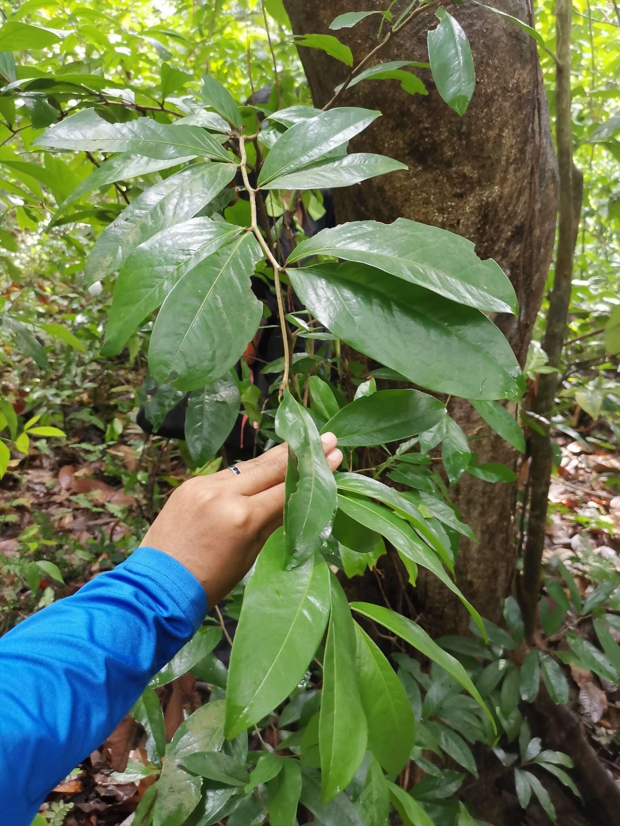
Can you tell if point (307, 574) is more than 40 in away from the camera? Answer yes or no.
no
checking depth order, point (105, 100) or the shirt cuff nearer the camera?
the shirt cuff
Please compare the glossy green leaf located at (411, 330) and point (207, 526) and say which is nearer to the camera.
the glossy green leaf located at (411, 330)
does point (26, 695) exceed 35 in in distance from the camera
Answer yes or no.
no
